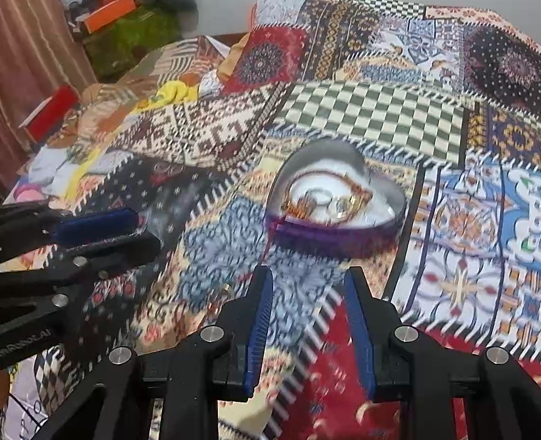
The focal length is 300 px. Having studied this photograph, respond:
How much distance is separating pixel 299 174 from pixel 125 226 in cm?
13.7

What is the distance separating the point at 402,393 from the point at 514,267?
190 mm

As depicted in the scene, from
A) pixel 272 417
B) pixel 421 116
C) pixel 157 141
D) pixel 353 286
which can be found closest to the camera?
pixel 353 286

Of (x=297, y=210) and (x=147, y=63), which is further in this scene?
(x=147, y=63)

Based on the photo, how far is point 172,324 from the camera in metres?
0.20

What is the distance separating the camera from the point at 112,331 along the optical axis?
0.21 m

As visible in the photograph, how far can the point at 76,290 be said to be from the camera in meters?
0.12

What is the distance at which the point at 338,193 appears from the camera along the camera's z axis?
0.23 meters

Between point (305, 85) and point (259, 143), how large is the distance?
9.8cm

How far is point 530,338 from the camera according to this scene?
14.4 centimetres

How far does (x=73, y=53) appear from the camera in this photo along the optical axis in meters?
1.35

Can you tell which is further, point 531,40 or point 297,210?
point 531,40

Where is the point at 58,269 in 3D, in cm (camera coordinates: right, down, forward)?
(-10.4, 2.5, 12.1)

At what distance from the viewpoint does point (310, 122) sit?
0.32 m

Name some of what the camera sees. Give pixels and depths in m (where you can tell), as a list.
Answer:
- patchwork bedspread (511,220): 0.206 m
- red cord bracelet (313,176)

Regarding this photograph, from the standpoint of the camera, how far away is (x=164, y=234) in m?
0.27

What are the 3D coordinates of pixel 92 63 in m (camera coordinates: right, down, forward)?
(-1.125, -0.920, 1.452)

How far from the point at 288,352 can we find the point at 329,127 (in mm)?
235
